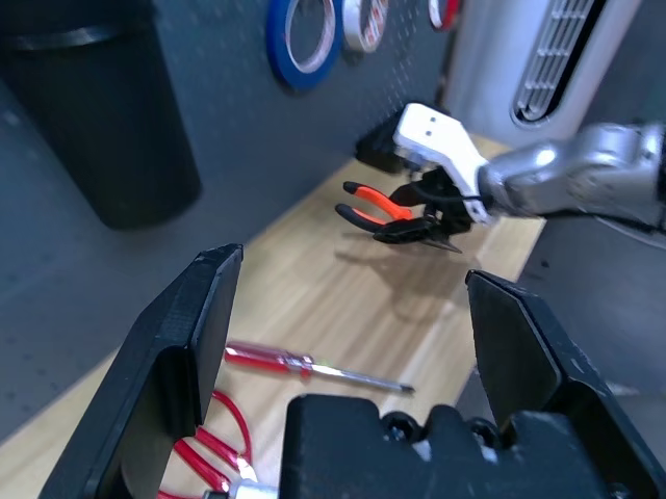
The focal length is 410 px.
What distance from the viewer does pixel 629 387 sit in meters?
0.908

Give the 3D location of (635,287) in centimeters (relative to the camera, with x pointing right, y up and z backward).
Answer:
(81.3, -9.5, -110.0)

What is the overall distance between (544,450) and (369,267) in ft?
1.364

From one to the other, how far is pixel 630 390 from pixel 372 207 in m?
0.789

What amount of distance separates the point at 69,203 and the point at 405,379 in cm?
30.4

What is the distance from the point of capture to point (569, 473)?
0.198 feet

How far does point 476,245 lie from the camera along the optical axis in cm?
48.9

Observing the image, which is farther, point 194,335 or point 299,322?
point 299,322

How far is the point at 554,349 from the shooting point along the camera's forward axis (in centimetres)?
8.9

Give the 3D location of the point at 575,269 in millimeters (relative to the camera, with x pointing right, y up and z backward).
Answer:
(687, -49, -1158)

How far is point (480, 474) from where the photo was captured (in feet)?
0.191

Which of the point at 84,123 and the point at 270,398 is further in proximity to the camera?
the point at 270,398

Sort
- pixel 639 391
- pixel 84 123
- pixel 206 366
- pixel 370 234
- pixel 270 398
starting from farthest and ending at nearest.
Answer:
1. pixel 639 391
2. pixel 370 234
3. pixel 270 398
4. pixel 84 123
5. pixel 206 366

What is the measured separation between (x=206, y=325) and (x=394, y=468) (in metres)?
0.050

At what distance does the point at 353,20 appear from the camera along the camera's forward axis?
0.435m

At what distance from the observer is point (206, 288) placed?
0.095 meters

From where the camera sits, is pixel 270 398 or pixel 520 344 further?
pixel 270 398

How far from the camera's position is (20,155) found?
0.241 m

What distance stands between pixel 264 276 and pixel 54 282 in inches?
8.95

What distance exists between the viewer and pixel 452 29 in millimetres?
686

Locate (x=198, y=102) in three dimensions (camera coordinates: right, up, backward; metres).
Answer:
(-0.107, 0.120, -0.329)

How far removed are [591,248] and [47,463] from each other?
133.8 centimetres

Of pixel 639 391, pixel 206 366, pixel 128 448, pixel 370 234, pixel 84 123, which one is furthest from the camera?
pixel 639 391
